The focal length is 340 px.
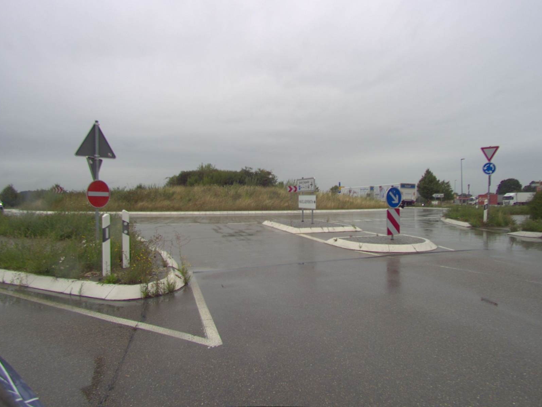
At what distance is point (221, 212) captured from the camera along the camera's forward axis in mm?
24085

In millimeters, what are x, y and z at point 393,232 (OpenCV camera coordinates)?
(3538, 815, 9728)

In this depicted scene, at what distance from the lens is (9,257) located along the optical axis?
7523 mm

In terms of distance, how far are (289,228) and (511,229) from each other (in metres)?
8.73

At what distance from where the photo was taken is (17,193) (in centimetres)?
7653

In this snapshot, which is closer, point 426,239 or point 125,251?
point 125,251

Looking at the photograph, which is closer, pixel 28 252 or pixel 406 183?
pixel 28 252

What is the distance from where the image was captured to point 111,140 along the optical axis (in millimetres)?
7471

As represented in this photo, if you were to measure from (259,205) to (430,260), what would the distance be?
18383 mm

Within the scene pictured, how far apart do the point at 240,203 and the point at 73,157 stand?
65.6 feet

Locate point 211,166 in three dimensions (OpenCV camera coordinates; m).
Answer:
(-9.46, -5.74, 53.88)

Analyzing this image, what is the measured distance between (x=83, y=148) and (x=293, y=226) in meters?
8.53

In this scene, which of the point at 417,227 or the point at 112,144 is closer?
the point at 112,144

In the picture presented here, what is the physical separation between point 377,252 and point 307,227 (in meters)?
4.74

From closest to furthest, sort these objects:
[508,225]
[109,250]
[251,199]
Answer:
[109,250] < [508,225] < [251,199]

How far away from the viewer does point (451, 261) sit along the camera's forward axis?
741 cm

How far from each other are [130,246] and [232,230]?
309 inches

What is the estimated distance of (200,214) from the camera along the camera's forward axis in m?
23.9

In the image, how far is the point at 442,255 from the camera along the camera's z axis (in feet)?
27.5

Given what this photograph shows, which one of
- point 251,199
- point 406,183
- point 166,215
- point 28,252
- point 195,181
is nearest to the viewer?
point 28,252

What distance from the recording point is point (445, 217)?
1993 centimetres

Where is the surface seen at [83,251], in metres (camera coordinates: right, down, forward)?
(-3.66, 0.92, 6.60)

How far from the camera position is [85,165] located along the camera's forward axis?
23.3 ft
